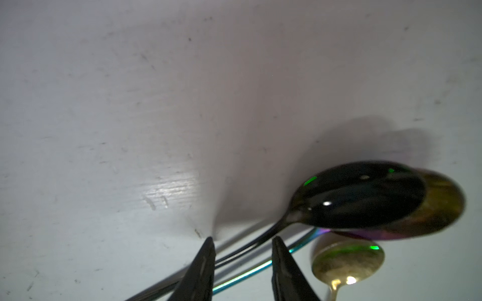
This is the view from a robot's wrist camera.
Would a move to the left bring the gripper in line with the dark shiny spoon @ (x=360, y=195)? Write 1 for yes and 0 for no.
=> 0
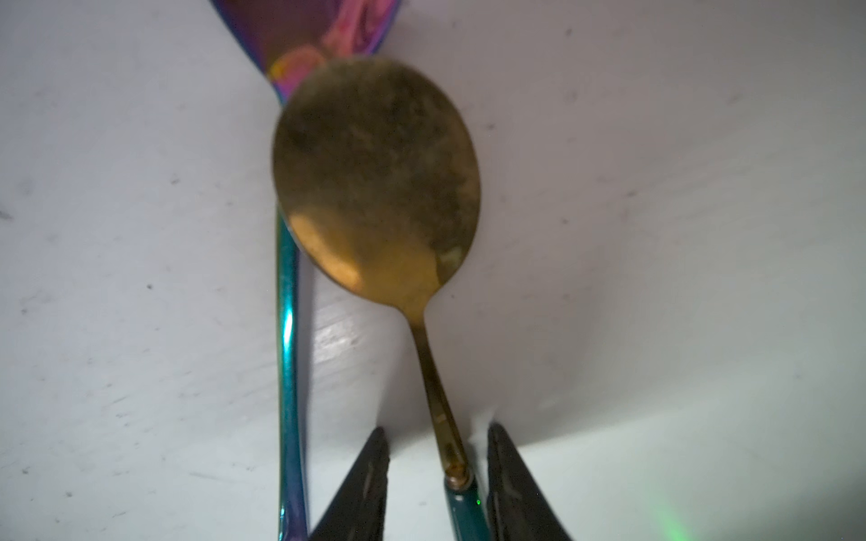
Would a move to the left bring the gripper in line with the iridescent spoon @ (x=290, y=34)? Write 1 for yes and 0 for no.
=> 1
